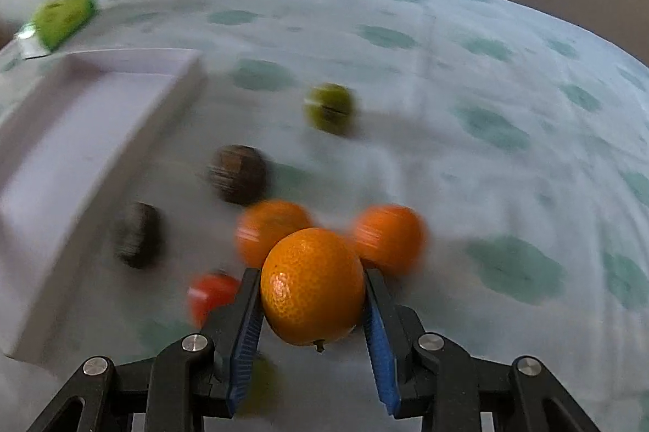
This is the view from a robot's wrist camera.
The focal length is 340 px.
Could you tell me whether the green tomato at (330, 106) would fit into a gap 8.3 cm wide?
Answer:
Yes.
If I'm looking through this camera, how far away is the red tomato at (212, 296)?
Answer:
Approx. 15.2 cm.
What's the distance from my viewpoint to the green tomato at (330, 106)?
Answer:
Approx. 22.5 cm.
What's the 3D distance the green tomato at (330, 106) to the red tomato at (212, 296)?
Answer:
Approx. 14.4 cm.
